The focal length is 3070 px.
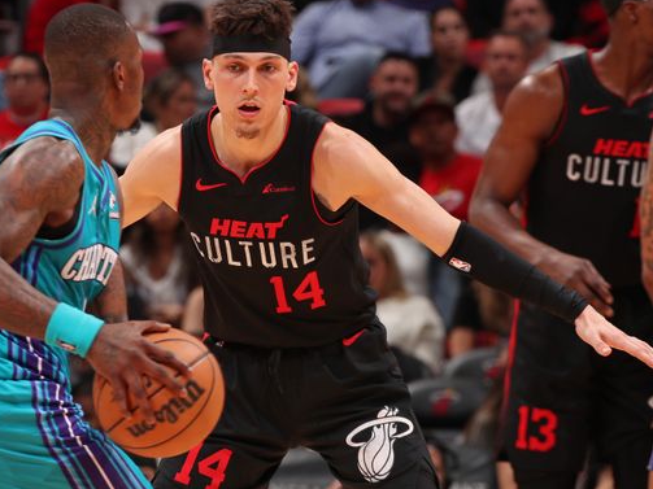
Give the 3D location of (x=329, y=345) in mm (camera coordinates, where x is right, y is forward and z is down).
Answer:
(9, 10046, 332)

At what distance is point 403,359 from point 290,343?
5.98m

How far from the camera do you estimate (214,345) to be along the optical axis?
405 inches

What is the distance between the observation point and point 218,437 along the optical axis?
9965 mm

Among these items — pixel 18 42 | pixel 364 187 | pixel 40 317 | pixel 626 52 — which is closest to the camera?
pixel 40 317

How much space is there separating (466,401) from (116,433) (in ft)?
26.0

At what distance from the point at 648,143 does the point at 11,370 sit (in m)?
3.96

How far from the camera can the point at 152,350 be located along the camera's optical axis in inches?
293

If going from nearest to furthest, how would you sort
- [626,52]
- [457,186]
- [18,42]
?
1. [626,52]
2. [457,186]
3. [18,42]

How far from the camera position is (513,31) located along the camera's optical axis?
770 inches

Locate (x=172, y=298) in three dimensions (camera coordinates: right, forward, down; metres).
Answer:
(-0.88, 17.44, 0.31)

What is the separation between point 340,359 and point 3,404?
7.17 feet

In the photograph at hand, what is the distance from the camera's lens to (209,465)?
9925 mm

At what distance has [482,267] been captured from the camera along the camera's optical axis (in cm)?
905

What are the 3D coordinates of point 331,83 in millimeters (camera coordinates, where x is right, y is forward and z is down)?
(36, 21144, -1109)

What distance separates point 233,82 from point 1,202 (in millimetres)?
2163

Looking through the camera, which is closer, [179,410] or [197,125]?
[179,410]

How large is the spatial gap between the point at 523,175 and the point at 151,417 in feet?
14.0

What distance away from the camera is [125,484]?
26.7 feet

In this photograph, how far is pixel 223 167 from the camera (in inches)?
391

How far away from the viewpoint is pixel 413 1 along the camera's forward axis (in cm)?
2202

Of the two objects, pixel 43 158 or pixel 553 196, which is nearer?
pixel 43 158

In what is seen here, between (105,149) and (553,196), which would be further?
(553,196)
